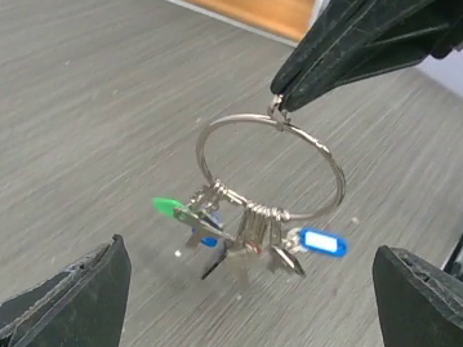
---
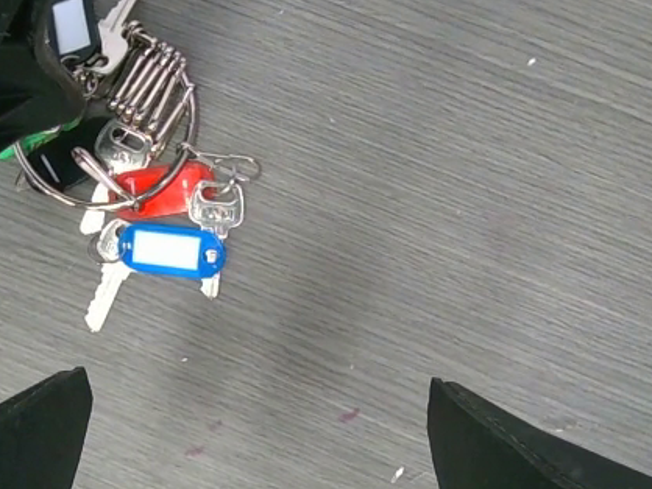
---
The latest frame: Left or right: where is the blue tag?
Left.
